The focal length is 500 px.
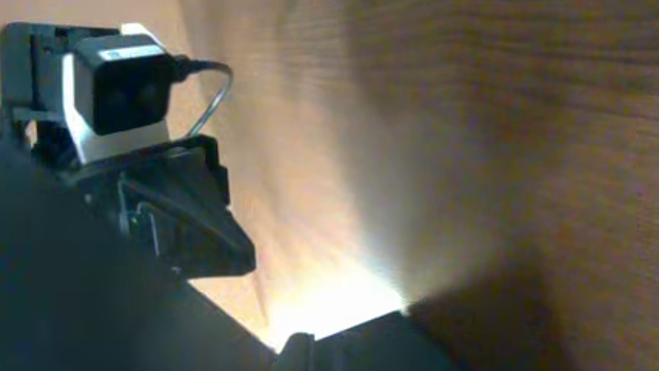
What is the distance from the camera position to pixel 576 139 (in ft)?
0.497

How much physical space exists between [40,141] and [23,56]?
5.7 centimetres

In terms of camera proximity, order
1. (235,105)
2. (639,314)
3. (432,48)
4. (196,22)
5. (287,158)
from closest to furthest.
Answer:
1. (639,314)
2. (432,48)
3. (287,158)
4. (235,105)
5. (196,22)

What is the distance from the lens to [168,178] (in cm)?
25.6

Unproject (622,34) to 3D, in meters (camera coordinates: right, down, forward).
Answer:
(0.075, -0.038, 0.127)

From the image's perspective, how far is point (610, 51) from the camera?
0.132 metres

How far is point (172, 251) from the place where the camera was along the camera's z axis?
0.852 feet

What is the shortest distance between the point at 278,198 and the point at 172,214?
0.326 m

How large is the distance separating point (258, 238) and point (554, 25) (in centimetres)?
67.9

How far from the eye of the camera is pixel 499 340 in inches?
8.76

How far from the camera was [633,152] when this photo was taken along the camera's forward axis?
0.445ft

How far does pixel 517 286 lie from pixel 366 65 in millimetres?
135

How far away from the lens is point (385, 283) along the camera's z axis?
1.094ft

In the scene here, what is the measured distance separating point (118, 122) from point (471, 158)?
0.172m

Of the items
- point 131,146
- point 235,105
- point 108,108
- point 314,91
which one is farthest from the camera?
point 235,105

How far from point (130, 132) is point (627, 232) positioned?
0.744ft

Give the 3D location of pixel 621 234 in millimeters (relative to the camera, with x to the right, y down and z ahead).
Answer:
(85, 14, 147)

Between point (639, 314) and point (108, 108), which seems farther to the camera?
point (108, 108)

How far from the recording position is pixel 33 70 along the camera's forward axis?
0.978ft

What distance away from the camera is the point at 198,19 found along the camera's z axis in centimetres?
73.3

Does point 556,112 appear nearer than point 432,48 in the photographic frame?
Yes

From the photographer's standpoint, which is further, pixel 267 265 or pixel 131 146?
pixel 267 265

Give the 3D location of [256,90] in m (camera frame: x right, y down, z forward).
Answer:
(-0.075, -0.098, 0.515)
